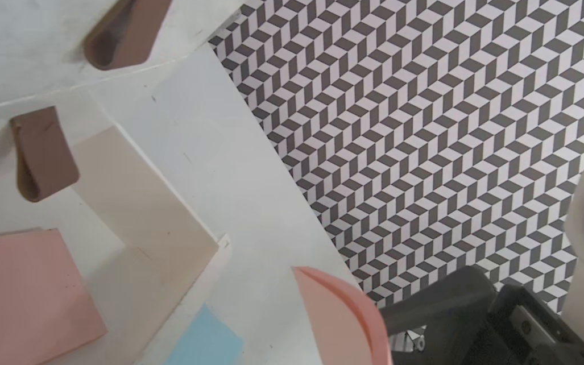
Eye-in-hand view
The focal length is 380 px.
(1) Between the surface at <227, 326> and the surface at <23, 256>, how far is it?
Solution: Around 17.6 cm
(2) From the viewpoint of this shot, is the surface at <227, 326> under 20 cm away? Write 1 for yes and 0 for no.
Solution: 0
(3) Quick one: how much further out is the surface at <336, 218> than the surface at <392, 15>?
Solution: Around 11.3 cm
